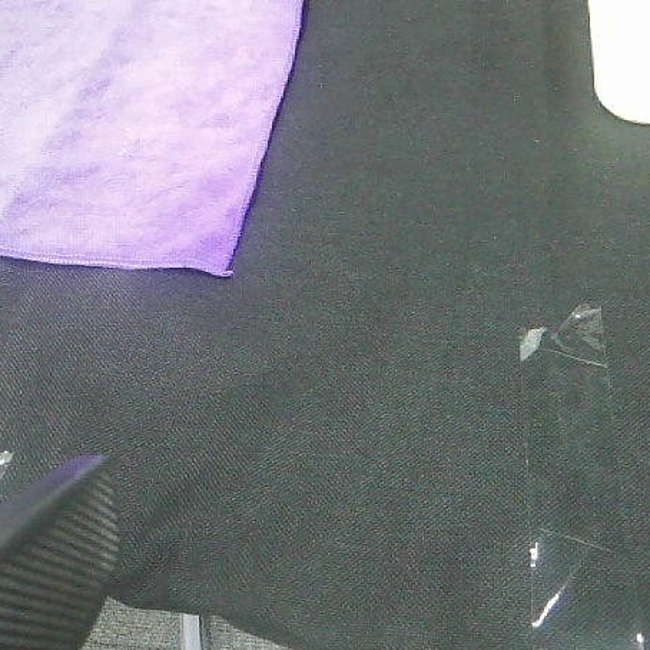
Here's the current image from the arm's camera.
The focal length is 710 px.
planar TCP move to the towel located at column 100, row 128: Left: 17.8cm, then up: 2.8cm
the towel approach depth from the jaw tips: 38.3cm
